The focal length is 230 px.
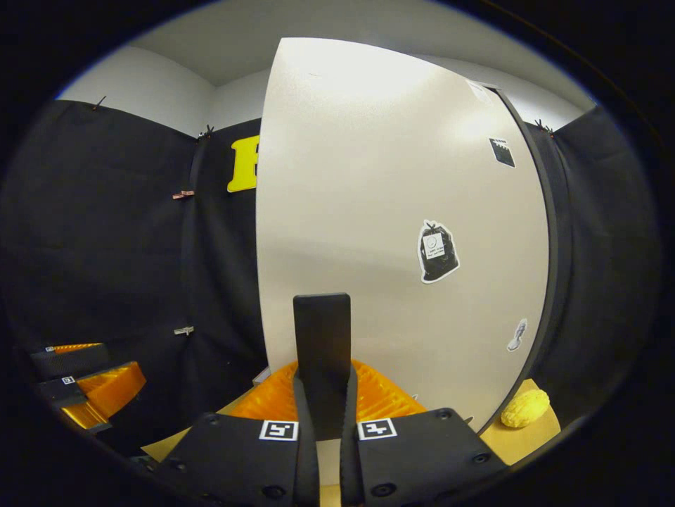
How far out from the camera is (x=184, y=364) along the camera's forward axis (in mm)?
726

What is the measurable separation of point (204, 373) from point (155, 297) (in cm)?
44.2

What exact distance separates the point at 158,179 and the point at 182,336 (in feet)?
2.603

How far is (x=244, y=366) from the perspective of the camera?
764 millimetres

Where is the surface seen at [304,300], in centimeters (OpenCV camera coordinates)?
(-1.8, 2.9, 12.0)

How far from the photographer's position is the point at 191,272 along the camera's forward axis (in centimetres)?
74.0

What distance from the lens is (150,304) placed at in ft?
2.263

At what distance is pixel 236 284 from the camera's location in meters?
0.763

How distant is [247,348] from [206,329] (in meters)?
0.190

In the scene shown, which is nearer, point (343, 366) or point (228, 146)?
point (343, 366)

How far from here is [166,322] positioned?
28.18 inches

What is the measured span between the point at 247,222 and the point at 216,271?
0.786 ft

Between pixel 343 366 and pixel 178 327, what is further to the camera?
pixel 178 327

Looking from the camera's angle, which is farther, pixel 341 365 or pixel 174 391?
pixel 174 391

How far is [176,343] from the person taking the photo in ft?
2.370

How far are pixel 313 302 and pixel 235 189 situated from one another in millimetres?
805

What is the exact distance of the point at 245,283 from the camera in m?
0.767

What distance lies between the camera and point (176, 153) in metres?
0.734

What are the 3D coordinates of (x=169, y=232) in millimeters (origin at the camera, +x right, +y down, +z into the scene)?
(-683, -106, 729)

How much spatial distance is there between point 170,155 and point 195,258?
574 mm

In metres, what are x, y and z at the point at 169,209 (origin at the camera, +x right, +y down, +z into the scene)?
(-0.700, -0.216, 0.731)
